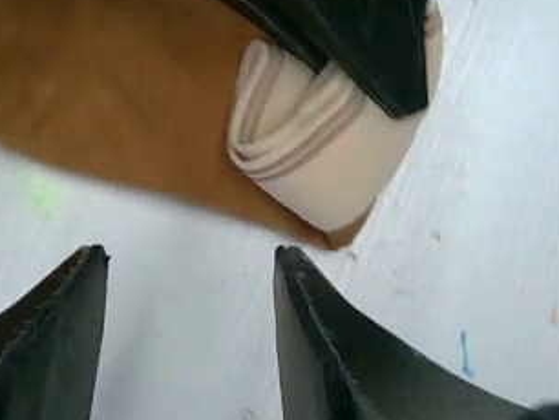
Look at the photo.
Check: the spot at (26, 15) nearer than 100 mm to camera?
No
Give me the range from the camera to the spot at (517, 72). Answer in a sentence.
In camera coordinates, the spot at (517, 72) has a depth of 278 mm.
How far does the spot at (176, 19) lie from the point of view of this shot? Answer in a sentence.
The camera sees the spot at (176, 19) at a depth of 243 mm.
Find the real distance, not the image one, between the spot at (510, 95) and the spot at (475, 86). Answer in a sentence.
From the spot at (510, 95) to the spot at (475, 86) it is 15 mm.
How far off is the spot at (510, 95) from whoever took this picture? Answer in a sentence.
The camera sees the spot at (510, 95) at a depth of 276 mm.
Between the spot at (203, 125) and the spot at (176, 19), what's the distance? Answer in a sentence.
The segment joining the spot at (203, 125) and the spot at (176, 19) has a length of 38 mm.
